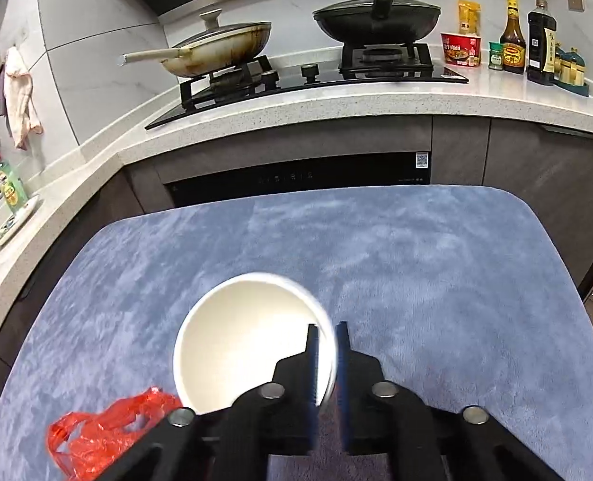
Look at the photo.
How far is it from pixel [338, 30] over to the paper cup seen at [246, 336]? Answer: 700 mm
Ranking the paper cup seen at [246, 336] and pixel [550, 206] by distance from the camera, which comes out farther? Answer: Pixel [550, 206]
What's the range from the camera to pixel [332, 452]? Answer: 135 mm
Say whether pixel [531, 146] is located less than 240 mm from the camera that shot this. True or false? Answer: False
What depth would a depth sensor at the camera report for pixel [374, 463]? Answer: 125 mm
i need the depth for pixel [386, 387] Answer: 72 mm
